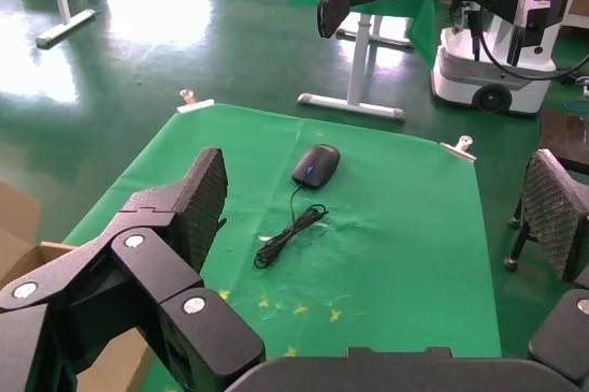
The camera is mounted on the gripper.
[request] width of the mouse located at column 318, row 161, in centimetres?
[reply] About 6.0 centimetres.
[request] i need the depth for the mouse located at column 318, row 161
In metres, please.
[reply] About 0.800 metres.
